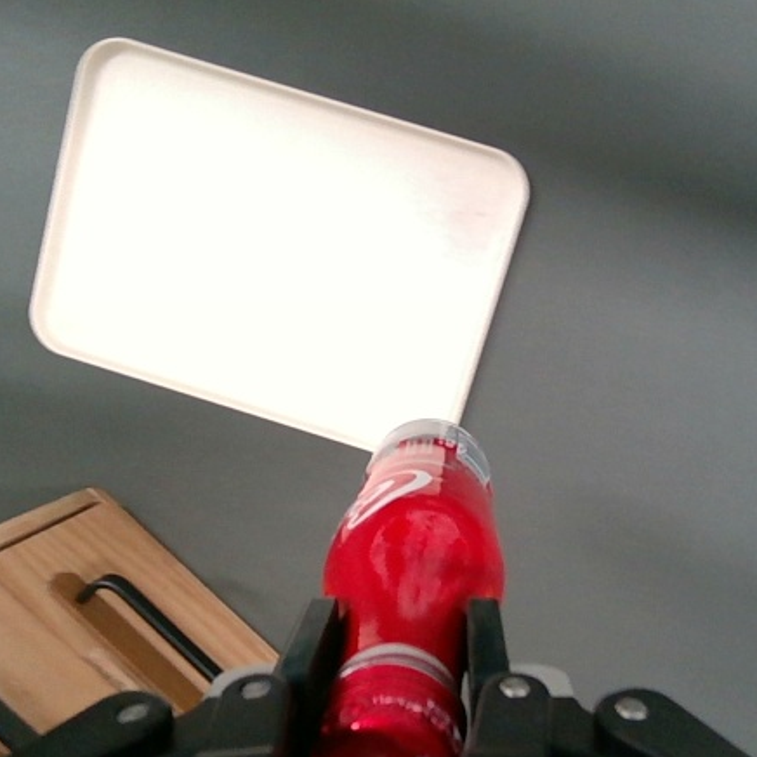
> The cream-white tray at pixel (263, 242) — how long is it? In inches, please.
15.2 in
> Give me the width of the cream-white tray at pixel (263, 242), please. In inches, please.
10.6 in
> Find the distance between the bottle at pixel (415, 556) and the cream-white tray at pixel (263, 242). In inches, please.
18.1 in
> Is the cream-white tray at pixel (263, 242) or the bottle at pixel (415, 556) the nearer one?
the bottle
